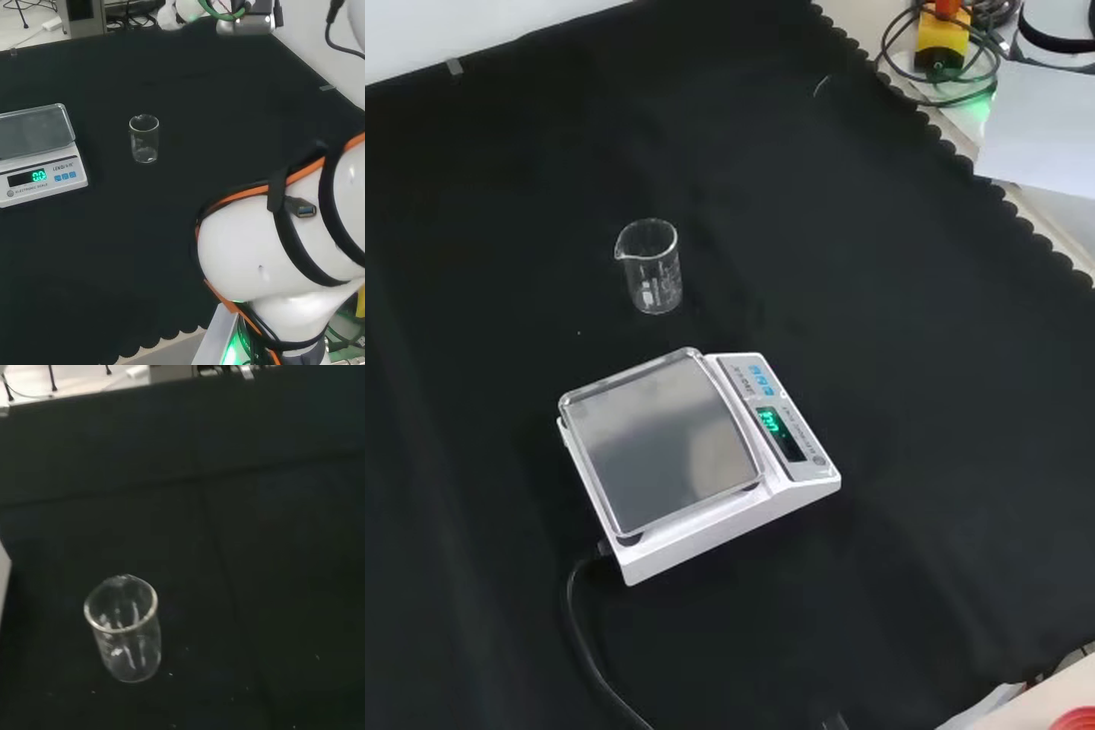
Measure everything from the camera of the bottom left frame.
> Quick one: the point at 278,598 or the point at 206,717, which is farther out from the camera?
point at 278,598
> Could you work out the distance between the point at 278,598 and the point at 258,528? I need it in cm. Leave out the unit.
11.9
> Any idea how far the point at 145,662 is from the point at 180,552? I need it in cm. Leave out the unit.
18.2
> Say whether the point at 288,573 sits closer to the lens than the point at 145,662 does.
no
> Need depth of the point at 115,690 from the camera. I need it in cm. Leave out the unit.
47.7
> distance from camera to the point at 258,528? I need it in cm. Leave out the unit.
63.1
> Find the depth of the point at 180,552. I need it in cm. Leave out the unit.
60.8
